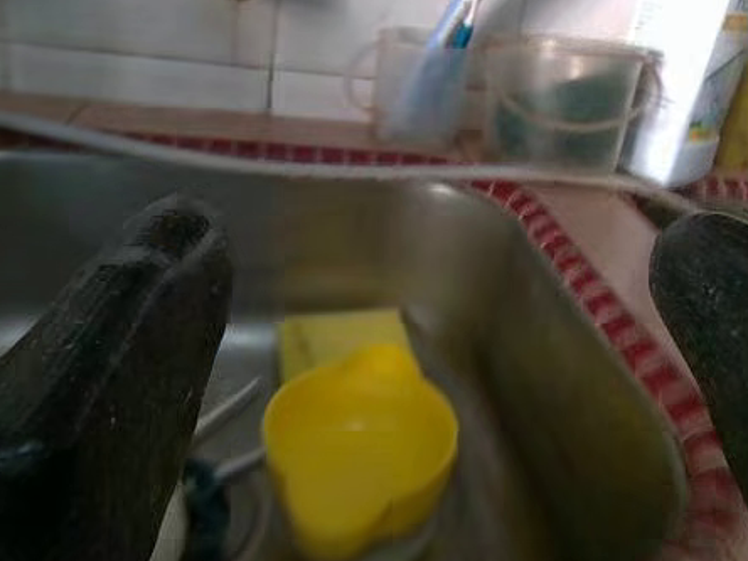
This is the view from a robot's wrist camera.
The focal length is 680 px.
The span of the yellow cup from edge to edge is 10.4 centimetres.
